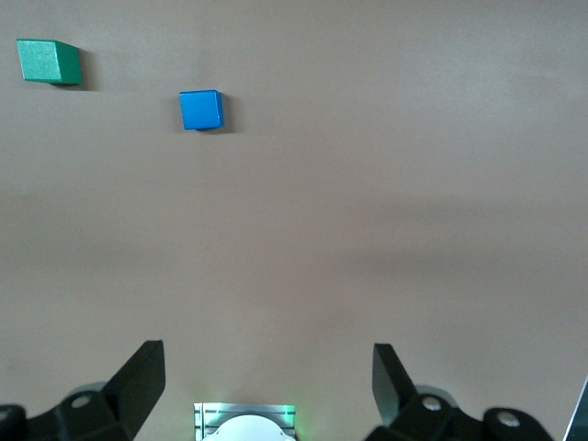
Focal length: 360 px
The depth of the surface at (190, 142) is 54.0 cm.
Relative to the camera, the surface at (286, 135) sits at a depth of 54.3 cm.
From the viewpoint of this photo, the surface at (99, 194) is 55.6 cm away.
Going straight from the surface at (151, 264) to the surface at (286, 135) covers 30.8 cm.
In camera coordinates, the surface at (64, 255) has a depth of 58.3 cm.
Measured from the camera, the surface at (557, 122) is 55.3 cm away.
